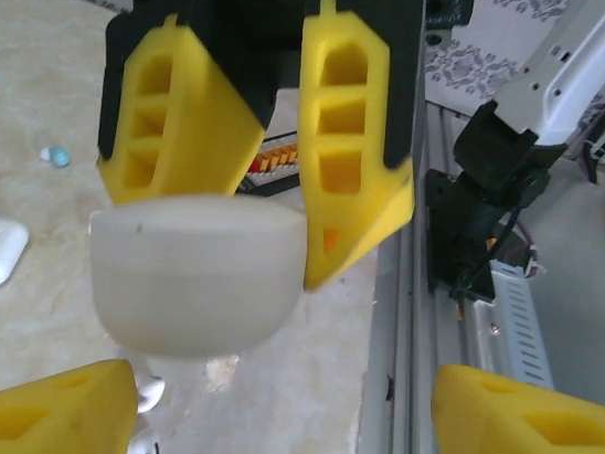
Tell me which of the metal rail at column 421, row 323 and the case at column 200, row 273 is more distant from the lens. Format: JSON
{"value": "metal rail"}
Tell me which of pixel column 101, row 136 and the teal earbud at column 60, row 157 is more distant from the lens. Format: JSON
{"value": "teal earbud at column 60, row 157"}
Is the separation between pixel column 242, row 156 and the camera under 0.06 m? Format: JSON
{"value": false}
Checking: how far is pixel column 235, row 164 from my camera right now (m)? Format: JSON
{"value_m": 0.136}
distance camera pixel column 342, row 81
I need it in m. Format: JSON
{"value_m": 0.104}
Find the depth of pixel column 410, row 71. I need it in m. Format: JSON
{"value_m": 0.091}
